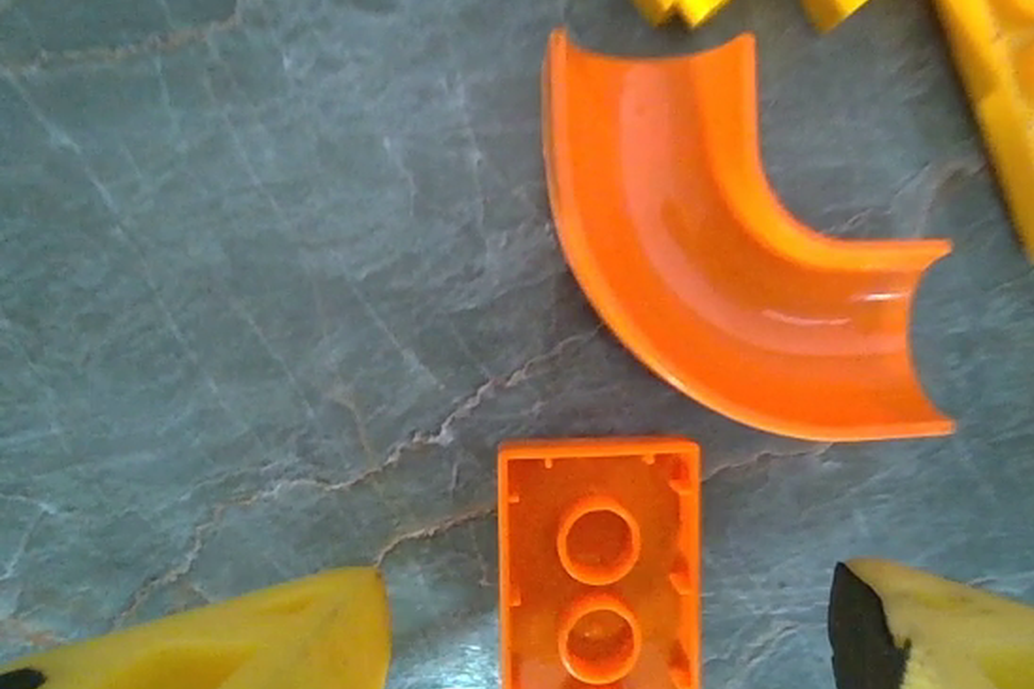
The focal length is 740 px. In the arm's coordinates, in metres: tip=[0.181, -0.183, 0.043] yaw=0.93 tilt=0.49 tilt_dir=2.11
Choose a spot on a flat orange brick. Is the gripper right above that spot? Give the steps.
Flat orange brick: at (599, 627)
Going straight down, the gripper lands at: (576, 546)
Error right in the image ≈ 0.004 m
Error up in the image ≈ -0.014 m
Image right, in the arm's axes = (cos(yaw), sin(yaw)) = (cos(0.93), sin(0.93)) = (0.598, 0.802)
Image up, in the arm's axes = (-sin(yaw), cos(yaw)) = (-0.802, 0.598)
Move = error right × image right + error up × image up = 0.004 × (0.598, 0.802) + (-0.014) × (-0.802, 0.598) = (0.014, -0.005) m
Target = tip + move = (0.181, -0.183) + (0.014, -0.005) = (0.195, -0.188) m
Length of the move = √(0.014² + (-0.005)²) = 0.015 m
Lined up (within 0.02 m)? 0.015 < 0.02, so yes
